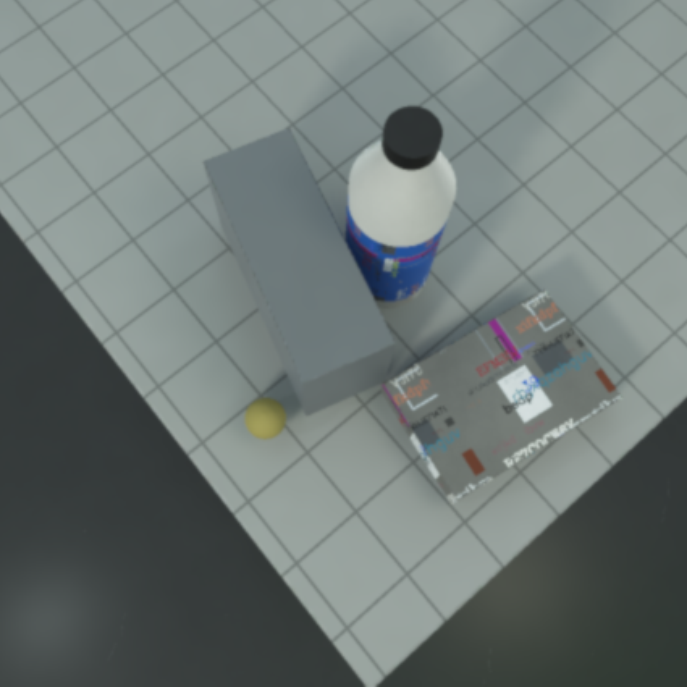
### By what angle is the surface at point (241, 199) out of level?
About 0°.

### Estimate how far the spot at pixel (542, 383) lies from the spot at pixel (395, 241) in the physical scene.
About 15 centimetres.

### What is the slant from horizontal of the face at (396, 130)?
About 0°.

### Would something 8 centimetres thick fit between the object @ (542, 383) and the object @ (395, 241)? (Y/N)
N.

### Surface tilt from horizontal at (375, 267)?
About 90°.

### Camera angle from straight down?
About 16°.

